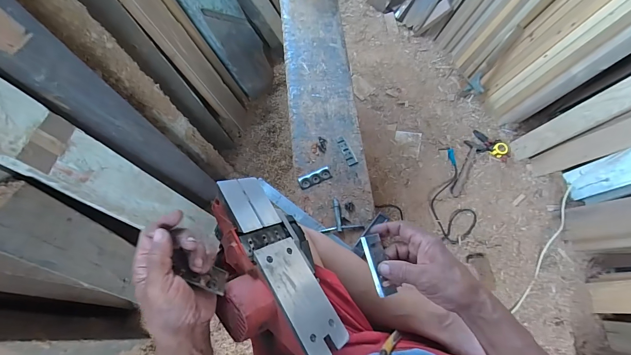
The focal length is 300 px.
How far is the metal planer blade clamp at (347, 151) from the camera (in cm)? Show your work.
Endpoints: (340, 137), (354, 165)
Actual size ≈ 7.9 cm
Apparent size = √((354 - 340)² + (165 - 137)²) = 31 px
Depth = focal length × actual size / apparent size = 300 × 7.9 / 31 = 76.5 cm
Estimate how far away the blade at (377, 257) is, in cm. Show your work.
Endpoints: (368, 234), (389, 295)
Actual size ≈ 8.8 cm
Apparent size = √((389 - 368)² + (295 - 234)²) = 65 px
Depth = focal length × actual size / apparent size = 300 × 8.8 / 65 = 40.6 cm
